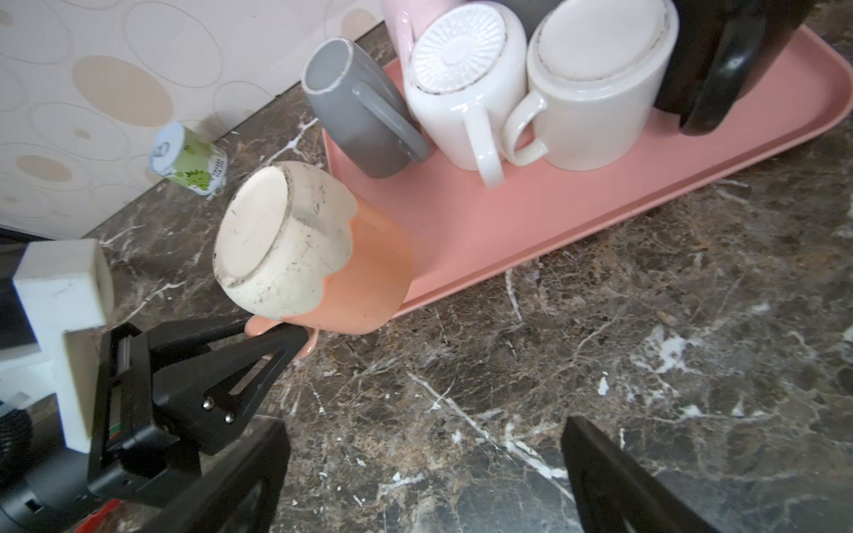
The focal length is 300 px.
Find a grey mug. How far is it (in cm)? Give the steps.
Position in the image: (356, 101)
Edge pixels: (328, 134), (395, 87)
Size in pixels = √((395 - 328)² + (134 - 87)²) = 82 px
Actual size ≈ 7.3 cm
Distance = focal length · actual size / size in pixels = 300 · 7.3 / 82 = 26.7 cm
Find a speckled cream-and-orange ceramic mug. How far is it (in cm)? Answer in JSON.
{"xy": [312, 258], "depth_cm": 14.8}
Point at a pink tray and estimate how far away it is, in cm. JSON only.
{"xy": [478, 230], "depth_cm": 26.7}
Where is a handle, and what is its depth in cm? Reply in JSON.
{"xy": [413, 143], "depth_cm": 26.5}
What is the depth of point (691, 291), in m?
0.200
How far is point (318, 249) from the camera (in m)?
0.149
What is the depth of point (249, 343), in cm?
18.3
